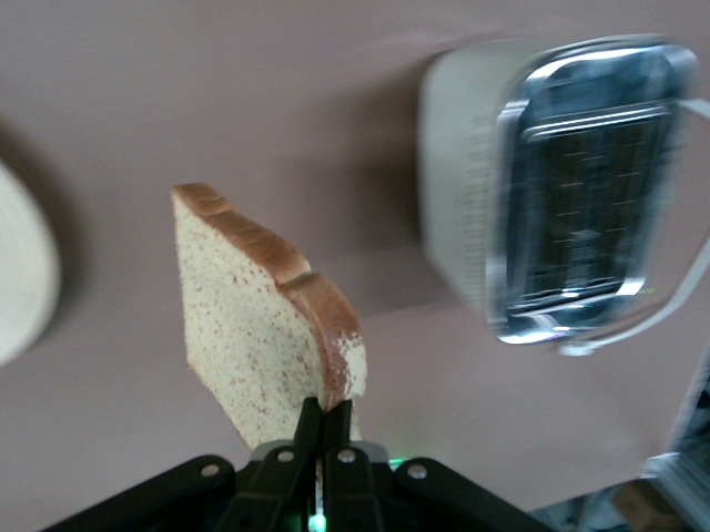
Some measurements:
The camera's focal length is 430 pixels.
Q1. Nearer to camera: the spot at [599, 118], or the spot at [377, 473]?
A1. the spot at [377, 473]

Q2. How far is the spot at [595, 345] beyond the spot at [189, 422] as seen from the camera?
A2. I'd say 10.3 centimetres.

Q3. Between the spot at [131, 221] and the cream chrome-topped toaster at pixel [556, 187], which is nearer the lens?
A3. Looks like the cream chrome-topped toaster at pixel [556, 187].

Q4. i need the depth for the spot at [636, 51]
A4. 28.9 centimetres.

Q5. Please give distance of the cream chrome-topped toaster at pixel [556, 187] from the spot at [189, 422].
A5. 52.5 centimetres

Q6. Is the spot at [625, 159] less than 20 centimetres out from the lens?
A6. No.

